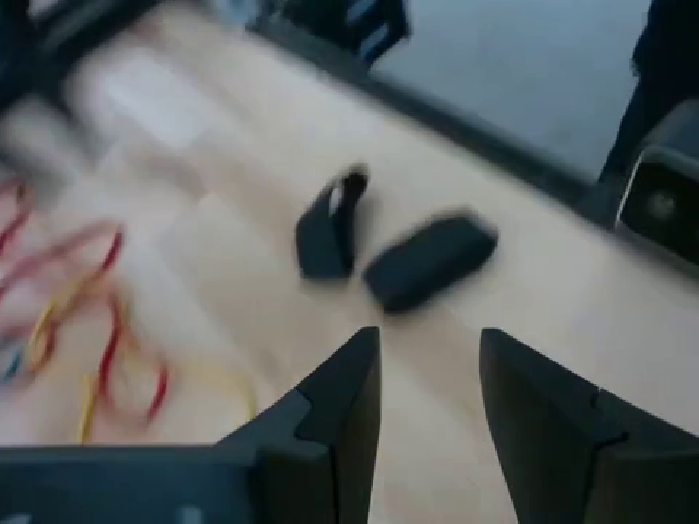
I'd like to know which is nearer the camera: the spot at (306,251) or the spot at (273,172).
spot at (306,251)
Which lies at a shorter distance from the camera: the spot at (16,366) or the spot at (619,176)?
spot at (619,176)
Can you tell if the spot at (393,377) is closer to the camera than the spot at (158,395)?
Yes
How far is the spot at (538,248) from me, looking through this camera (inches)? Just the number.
7.5
